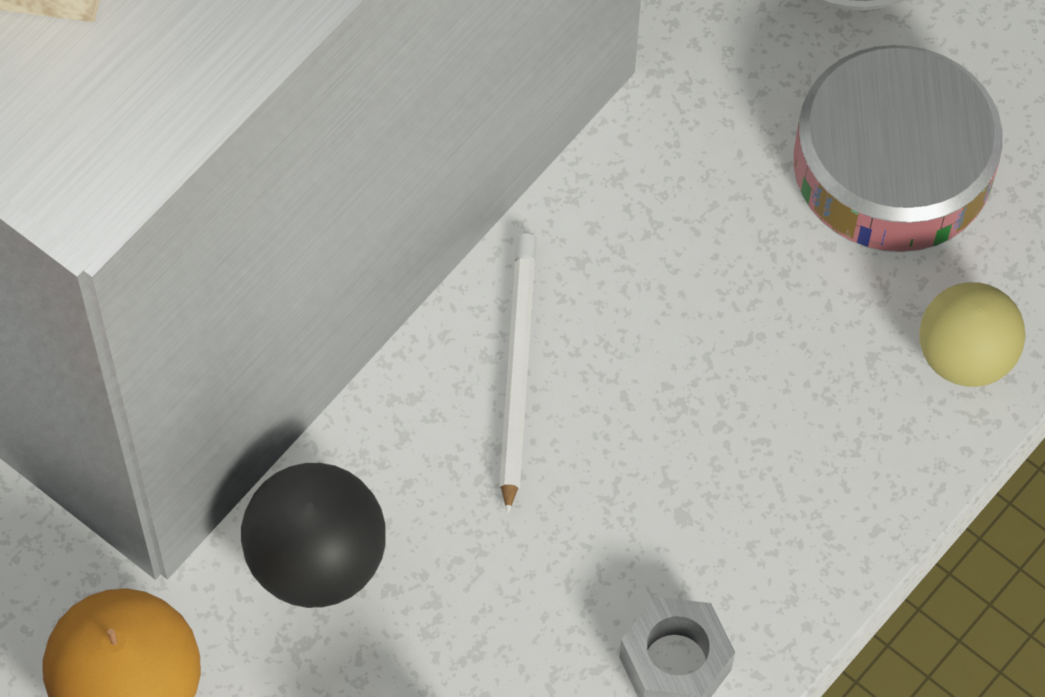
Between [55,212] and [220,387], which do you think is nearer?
[55,212]

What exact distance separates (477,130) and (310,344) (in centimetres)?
10.7

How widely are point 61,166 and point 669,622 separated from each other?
13.01 inches

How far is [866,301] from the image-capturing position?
4.209 feet

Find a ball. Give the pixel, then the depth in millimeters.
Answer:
(313,534), 1175 millimeters

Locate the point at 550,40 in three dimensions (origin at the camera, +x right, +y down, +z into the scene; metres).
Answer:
(0.011, -0.122, 1.216)

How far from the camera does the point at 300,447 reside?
1251mm

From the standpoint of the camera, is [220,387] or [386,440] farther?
[386,440]

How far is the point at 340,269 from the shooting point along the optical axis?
1.18 m

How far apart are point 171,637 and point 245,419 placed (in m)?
0.09

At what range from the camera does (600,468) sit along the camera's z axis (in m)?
1.25

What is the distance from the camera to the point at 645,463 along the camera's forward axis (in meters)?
1.25

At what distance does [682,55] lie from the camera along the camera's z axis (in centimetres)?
133.5

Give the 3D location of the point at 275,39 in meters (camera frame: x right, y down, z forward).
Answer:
(-0.083, -0.103, 1.030)

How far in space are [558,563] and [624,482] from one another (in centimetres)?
4.4

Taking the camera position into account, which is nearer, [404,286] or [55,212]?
[55,212]

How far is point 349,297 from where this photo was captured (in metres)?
1.20

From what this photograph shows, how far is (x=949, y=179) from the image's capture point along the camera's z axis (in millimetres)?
1269

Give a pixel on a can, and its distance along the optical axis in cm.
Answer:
[897,148], 127.5 cm
